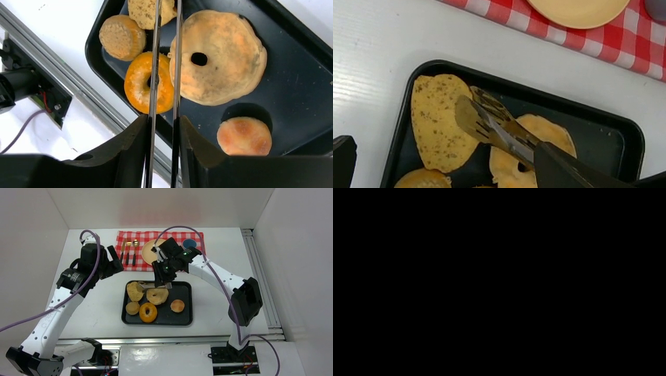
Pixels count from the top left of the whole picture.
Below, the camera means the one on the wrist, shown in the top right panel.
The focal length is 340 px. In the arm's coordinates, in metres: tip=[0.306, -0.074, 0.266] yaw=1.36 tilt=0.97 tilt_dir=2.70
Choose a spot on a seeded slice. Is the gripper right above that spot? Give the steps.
Seeded slice: at (435, 121)
Spot straight below the gripper: (381, 131)
Error right in the picture ≈ 0.057 m
Error up in the picture ≈ 0.012 m
Picture right, in the arm's axes = (cos(yaw), sin(yaw)) = (cos(1.36), sin(1.36)) = (0.209, 0.978)
Picture up, in the arm's axes = (-sin(yaw), cos(yaw)) = (-0.978, 0.209)
Move = error right × picture right + error up × picture up = 0.057 × (0.209, 0.978) + 0.012 × (-0.978, 0.209) = (0.000, 0.058) m
Goal = tip + move = (0.306, -0.074) + (0.000, 0.058) = (0.306, -0.016) m
Distance to move = √(0.000² + 0.058²) = 0.058 m
Lined up (within 0.02 m)? 0.058 ≥ 0.02, so no
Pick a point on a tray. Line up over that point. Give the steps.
Tray: at (614, 134)
Spot straight below the gripper: (381, 131)
Error right in the picture ≈ 0.324 m
Error up in the picture ≈ -0.003 m
Picture right, in the arm's axes = (cos(yaw), sin(yaw)) = (cos(1.36), sin(1.36)) = (0.209, 0.978)
Picture up, in the arm's axes = (-sin(yaw), cos(yaw)) = (-0.978, 0.209)
Move = error right × picture right + error up × picture up = 0.324 × (0.209, 0.978) + (-0.003) × (-0.978, 0.209) = (0.071, 0.316) m
Goal = tip + move = (0.306, -0.074) + (0.071, 0.316) = (0.377, 0.242) m
Distance to move = √(0.071² + 0.316²) = 0.324 m
Lined up before moving (within 0.02 m)? 0.324 ≥ 0.02, so no
